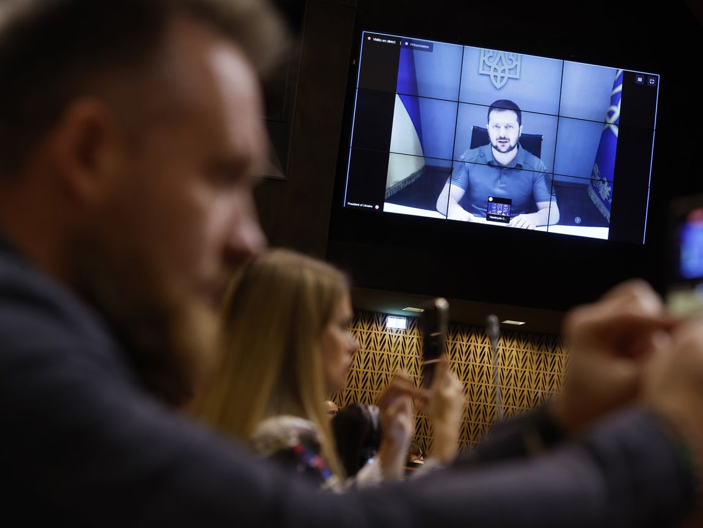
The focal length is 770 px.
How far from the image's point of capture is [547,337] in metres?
11.5

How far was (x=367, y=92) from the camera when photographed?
8.70m

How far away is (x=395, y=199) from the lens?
8.69m

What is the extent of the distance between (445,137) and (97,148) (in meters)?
8.31

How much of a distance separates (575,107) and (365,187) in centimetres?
263

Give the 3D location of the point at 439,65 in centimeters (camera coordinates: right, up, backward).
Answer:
(101, 228, -883)

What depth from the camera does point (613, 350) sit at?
27.0 inches

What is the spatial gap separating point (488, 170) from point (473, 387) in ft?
12.6

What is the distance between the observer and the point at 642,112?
29.6 feet

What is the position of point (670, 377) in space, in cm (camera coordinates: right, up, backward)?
(24, -8, -57)

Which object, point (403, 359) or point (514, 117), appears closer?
point (514, 117)

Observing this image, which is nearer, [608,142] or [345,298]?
[345,298]

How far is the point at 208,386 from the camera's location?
196 centimetres

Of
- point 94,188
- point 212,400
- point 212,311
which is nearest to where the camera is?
point 94,188

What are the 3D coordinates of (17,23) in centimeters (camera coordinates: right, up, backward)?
(-30, 21, -69)

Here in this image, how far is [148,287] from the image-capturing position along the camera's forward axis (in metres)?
0.64

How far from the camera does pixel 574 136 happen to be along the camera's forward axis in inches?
350

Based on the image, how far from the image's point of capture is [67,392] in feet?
1.52

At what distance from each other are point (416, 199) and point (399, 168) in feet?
1.35

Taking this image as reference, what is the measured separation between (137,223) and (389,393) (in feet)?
8.25

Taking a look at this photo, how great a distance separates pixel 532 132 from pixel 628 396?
857 centimetres

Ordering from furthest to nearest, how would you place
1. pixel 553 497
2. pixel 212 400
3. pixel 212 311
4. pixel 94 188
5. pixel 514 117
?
pixel 514 117 → pixel 212 400 → pixel 212 311 → pixel 94 188 → pixel 553 497

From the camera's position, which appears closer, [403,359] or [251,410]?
[251,410]
